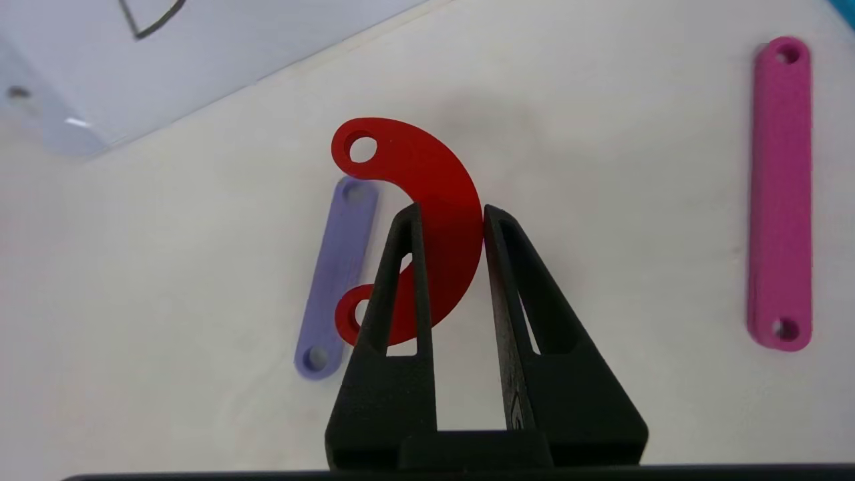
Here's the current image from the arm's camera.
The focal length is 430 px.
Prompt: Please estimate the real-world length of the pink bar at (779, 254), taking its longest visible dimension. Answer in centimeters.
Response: It measures roughly 12.9 cm.

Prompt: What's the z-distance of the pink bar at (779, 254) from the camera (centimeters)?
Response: Around 16.5 cm.

